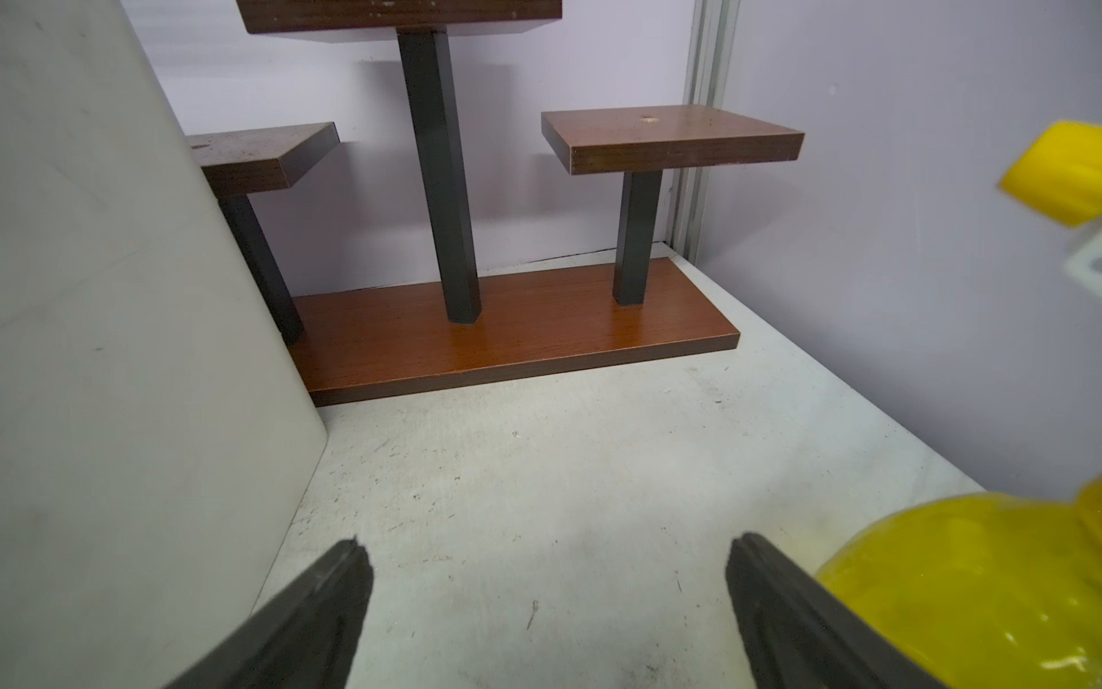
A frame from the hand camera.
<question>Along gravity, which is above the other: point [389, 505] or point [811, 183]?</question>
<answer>point [811, 183]</answer>
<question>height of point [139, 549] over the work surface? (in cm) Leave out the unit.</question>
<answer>7.4</answer>
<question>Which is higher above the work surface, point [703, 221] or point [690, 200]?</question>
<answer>point [690, 200]</answer>
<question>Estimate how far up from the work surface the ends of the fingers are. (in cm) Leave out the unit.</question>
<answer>11.1</answer>
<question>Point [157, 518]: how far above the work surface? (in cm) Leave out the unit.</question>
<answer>7.6</answer>
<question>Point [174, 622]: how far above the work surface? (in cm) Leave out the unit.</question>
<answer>4.2</answer>
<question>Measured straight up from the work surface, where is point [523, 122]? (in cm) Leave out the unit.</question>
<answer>15.2</answer>
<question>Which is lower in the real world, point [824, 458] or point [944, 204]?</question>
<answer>point [824, 458]</answer>
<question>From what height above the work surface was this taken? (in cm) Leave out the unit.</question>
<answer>20.6</answer>
